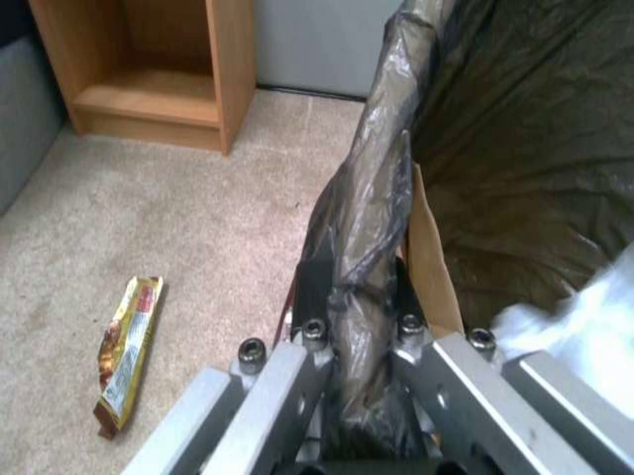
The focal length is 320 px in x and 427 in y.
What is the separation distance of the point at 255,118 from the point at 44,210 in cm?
51.4

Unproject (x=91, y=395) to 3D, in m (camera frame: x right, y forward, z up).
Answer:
(-0.313, 0.450, -0.161)

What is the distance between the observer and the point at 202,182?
0.747 metres

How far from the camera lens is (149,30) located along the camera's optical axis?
96.2cm

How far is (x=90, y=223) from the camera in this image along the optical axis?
63.3cm

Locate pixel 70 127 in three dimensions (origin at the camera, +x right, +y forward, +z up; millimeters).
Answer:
(-616, 807, 214)

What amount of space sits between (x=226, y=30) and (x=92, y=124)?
0.399m

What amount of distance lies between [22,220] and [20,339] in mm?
227

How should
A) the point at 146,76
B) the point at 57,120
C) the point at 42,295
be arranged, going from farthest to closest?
1. the point at 146,76
2. the point at 57,120
3. the point at 42,295

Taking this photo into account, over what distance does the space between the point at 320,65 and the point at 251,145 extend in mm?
312

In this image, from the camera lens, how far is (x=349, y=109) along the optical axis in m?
1.020

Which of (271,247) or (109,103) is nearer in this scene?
(271,247)

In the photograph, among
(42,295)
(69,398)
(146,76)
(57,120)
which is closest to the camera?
(69,398)

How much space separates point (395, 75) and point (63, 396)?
0.536 m

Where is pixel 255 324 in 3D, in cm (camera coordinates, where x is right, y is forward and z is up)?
(-10.1, 54.0, -10.3)

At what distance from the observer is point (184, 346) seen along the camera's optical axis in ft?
1.660

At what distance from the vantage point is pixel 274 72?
101.5 centimetres

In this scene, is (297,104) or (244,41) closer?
(244,41)

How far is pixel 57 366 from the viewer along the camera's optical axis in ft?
1.533

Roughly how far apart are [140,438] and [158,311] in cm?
16.1

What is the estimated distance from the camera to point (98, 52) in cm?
84.0

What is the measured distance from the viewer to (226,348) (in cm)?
51.2

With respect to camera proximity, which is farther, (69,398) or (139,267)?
(139,267)
